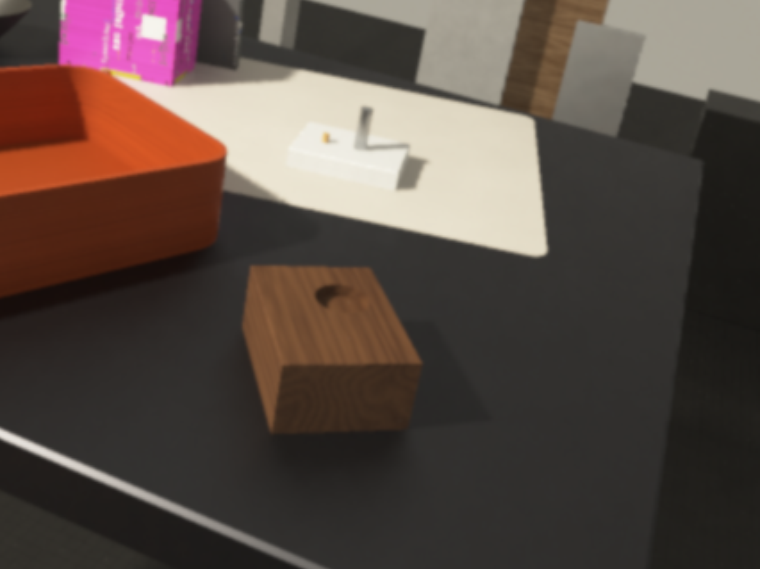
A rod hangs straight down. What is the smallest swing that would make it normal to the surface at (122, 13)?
90°
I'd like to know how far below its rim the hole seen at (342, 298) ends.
0.6 cm
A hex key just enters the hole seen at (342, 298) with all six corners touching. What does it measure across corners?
2.6 cm
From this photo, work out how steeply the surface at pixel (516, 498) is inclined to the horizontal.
0°
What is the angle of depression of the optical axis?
28°
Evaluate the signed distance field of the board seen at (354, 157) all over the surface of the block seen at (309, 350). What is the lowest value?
19.0 cm
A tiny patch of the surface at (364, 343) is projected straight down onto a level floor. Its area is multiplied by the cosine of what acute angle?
0°
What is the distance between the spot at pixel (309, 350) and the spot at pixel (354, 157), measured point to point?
28.8 cm
